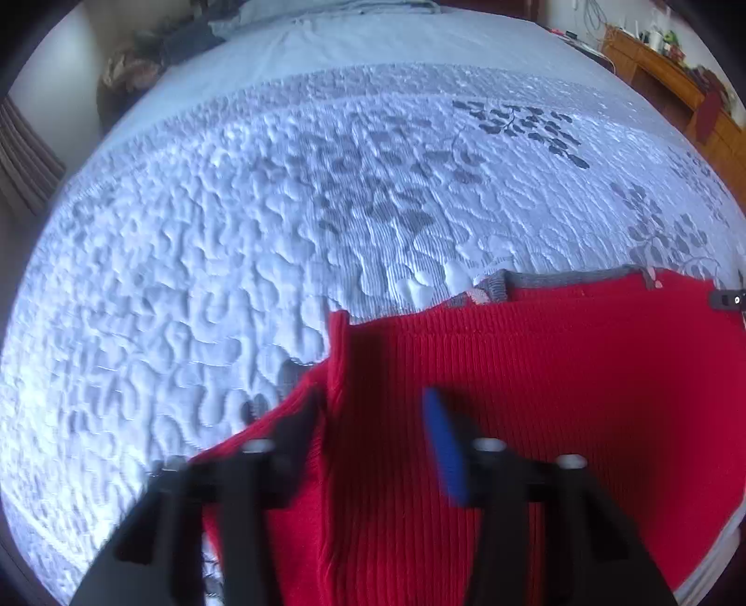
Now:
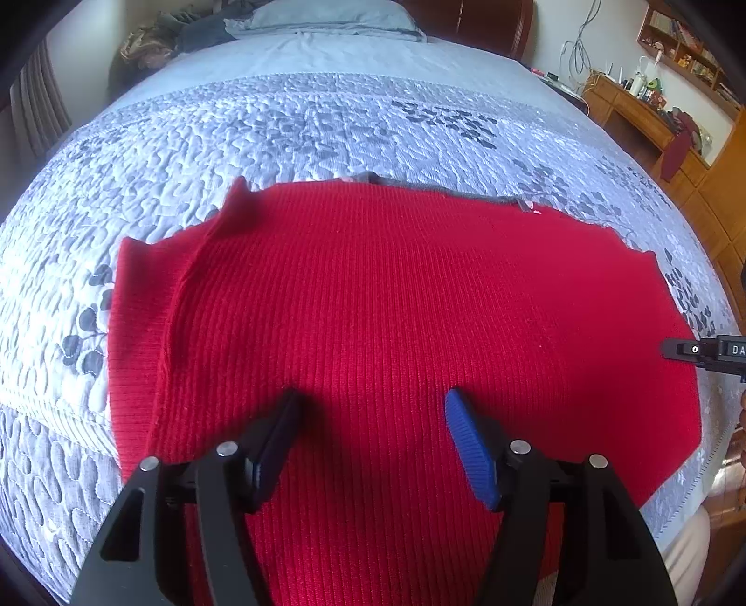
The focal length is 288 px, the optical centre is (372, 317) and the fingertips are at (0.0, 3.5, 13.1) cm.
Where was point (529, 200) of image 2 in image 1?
[648, 264]
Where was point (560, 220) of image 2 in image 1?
[682, 289]
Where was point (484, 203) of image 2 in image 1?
[613, 284]
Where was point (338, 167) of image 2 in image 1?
[444, 250]
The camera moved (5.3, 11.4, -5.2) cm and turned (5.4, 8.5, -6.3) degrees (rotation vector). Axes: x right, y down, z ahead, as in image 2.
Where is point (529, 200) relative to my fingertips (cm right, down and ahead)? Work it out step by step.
Same point in image 1: (648, 264)
Lens distortion: too large to triangulate
Depth ≈ 25.7 cm
Right of the camera ≈ 16.9 cm
Down from the camera ≈ -12.6 cm
Offset = (right, down, depth) − fingertips = (16.9, -12.6, 25.7) − (0.0, 3.5, 13.1) = (16.9, -16.1, 12.6) cm
Between the fingers? no
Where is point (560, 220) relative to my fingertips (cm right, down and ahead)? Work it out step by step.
Same point in image 1: (682, 289)
Lens distortion: too large to triangulate
Depth ≈ 22.7 cm
Right of the camera ≈ 18.5 cm
Down from the camera ≈ -9.5 cm
Offset = (right, down, depth) − fingertips = (18.5, -9.5, 22.7) − (0.0, 3.5, 13.1) = (18.5, -13.0, 9.6) cm
Between the fingers? no
